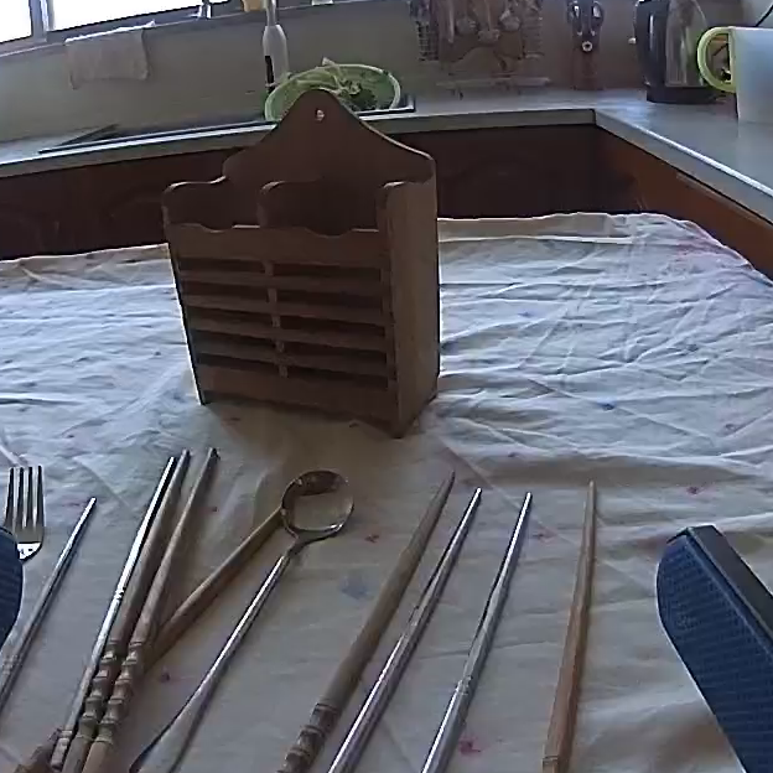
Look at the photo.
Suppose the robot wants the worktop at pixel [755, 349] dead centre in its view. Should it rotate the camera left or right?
right

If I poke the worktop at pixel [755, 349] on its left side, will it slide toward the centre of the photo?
no

